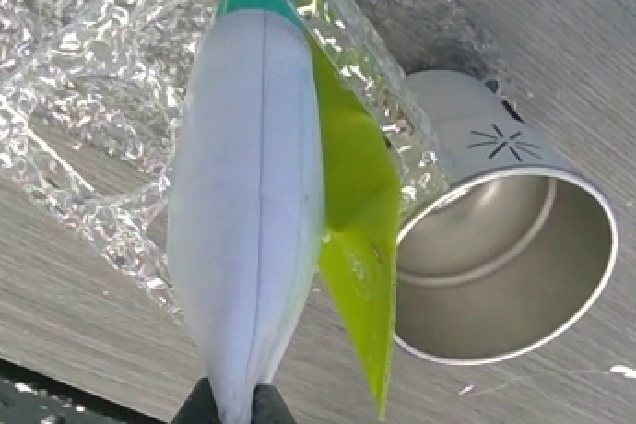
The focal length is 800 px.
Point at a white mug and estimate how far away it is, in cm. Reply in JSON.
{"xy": [504, 240], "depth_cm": 30.1}
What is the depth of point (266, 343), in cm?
13.3
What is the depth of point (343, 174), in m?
0.182
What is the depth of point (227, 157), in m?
0.149
